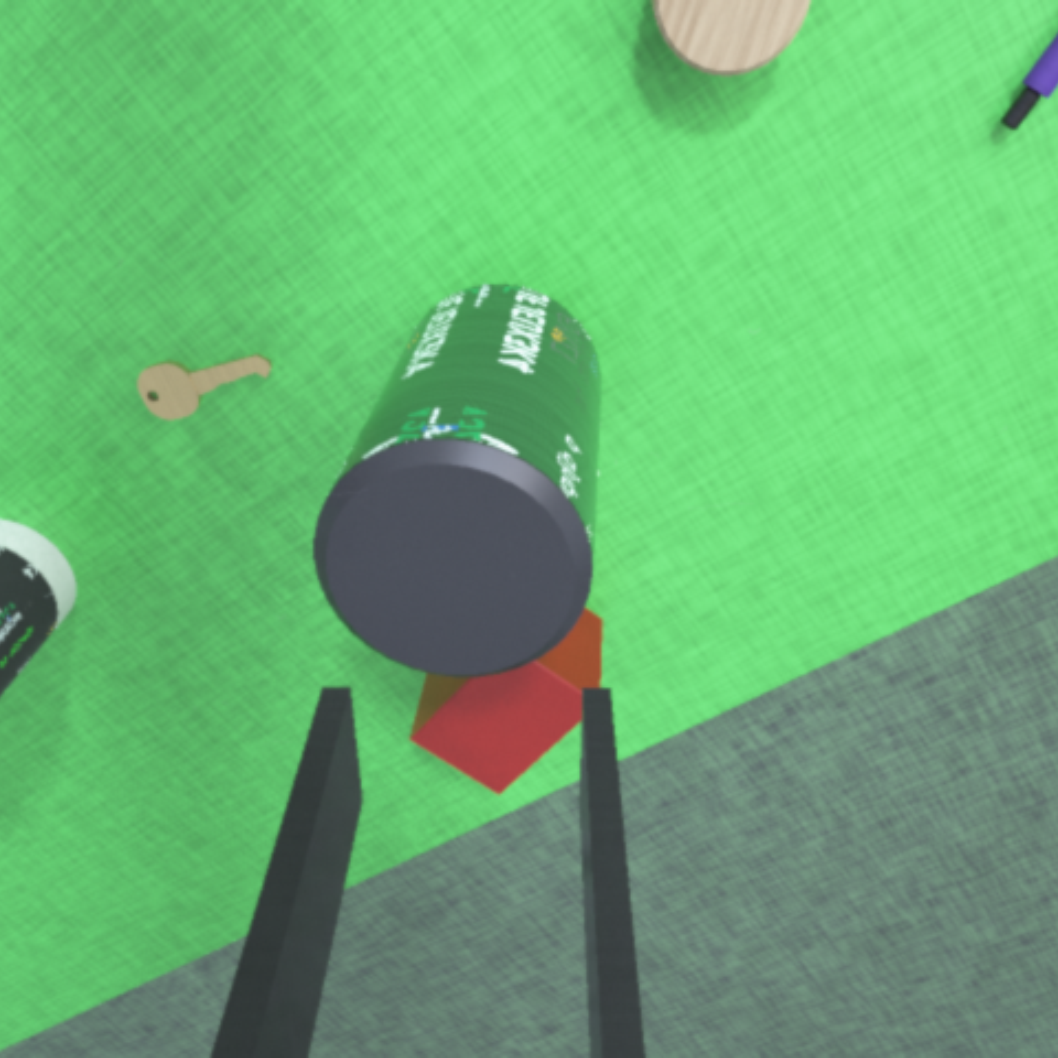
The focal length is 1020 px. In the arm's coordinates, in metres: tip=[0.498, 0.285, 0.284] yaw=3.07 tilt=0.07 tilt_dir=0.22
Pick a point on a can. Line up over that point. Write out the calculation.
Can: at (470, 490)
Spot straight below the gripper: (554, 293)
Offset right in the image ≈ -0.012 m
Offset up in the image ≈ -0.007 m
Image right, in the arm's axes = (cos(yaw), sin(yaw)) = (cos(3.07), sin(3.07)) = (-0.997, 0.072)
Image up, in the arm's axes = (-sin(yaw), cos(yaw)) = (-0.072, -0.997)
Move = offset right × image right + offset up × image up = -0.012 × (-0.997, 0.072) + (-0.007) × (-0.072, -0.997) = (0.012, 0.006) m
Goal = tip + move = (0.498, 0.285) + (0.012, 0.006) = (0.510, 0.291) m
Distance to move = √(0.012² + 0.006²) = 0.013 m
Lined up already (within 0.02 m)? 0.013 < 0.02, so yes
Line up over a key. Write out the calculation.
Key: at (192, 384)
Spot straight below the gripper: (554, 293)
Offset right in the image ≈ -0.122 m
Offset up in the image ≈ -0.034 m
Image right, in the arm's axes = (cos(yaw), sin(yaw)) = (cos(3.07), sin(3.07)) = (-0.997, 0.072)
Image up, in the arm's axes = (-sin(yaw), cos(yaw)) = (-0.072, -0.997)
Move = offset right × image right + offset up × image up = -0.122 × (-0.997, 0.072) + (-0.034) × (-0.072, -0.997) = (0.124, 0.025) m
Goal = tip + move = (0.498, 0.285) + (0.124, 0.025) = (0.622, 0.310) m
Distance to move = √(0.124² + 0.025²) = 0.126 m
Lined up already (within 0.02 m)? 0.126 ≥ 0.02, so no
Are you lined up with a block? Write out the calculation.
Block: at (510, 710)
Spot straight below the gripper: (554, 293)
Offset right in the image ≈ -0.011 m
Offset up in the image ≈ -0.129 m
Image right, in the arm's axes = (cos(yaw), sin(yaw)) = (cos(3.07), sin(3.07)) = (-0.997, 0.072)
Image up, in the arm's axes = (-sin(yaw), cos(yaw)) = (-0.072, -0.997)
Move = offset right × image right + offset up × image up = -0.011 × (-0.997, 0.072) + (-0.129) × (-0.072, -0.997) = (0.020, 0.128) m
Goal = tip + move = (0.498, 0.285) + (0.020, 0.128) = (0.518, 0.413) m
Distance to move = √(0.020² + 0.128²) = 0.130 m
Lined up (within 0.02 m)? 0.130 ≥ 0.02, so no
